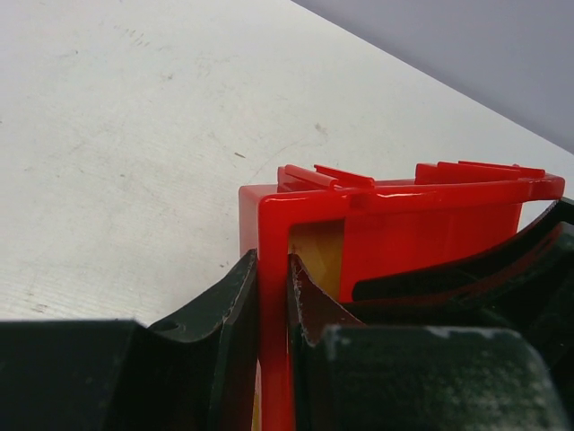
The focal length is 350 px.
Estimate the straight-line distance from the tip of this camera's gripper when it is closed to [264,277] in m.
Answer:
0.031

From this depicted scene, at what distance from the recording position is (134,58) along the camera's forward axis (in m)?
0.396

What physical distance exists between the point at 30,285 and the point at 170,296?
10.2cm

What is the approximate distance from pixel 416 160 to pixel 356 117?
0.357 feet

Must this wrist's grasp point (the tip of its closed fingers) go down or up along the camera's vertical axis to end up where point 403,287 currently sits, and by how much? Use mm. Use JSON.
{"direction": "down", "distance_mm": 21}

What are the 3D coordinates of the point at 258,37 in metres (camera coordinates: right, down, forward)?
(-0.038, -0.261, 0.503)

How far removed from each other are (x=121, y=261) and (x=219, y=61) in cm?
28.9

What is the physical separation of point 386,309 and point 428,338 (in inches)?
5.10

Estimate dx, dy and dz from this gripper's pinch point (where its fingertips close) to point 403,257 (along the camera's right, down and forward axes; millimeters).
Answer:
(81, 7, 78)

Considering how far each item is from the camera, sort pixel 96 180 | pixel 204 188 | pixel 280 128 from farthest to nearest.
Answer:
pixel 280 128
pixel 204 188
pixel 96 180

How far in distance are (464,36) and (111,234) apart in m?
0.637

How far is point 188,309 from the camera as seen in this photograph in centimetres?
8.5

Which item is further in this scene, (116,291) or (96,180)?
(96,180)

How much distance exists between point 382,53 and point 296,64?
0.204 metres

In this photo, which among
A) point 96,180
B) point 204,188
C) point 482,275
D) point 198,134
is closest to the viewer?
point 482,275

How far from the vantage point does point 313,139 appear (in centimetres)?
45.1

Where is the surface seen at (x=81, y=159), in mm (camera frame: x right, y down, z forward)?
(-186, -55, 319)

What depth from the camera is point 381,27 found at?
609mm

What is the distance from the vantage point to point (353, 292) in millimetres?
218

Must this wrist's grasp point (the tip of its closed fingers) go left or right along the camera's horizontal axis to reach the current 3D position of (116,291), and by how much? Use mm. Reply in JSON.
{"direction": "left", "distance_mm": 131}

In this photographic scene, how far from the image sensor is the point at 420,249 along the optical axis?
23.0cm

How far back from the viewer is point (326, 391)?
3.5 cm

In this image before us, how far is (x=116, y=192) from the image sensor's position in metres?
0.318

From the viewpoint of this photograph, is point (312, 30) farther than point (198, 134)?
Yes

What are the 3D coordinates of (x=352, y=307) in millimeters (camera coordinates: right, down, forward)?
(32, 42, 169)

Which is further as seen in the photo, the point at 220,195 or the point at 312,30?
the point at 312,30

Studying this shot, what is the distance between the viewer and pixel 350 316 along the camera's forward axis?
0.271 feet
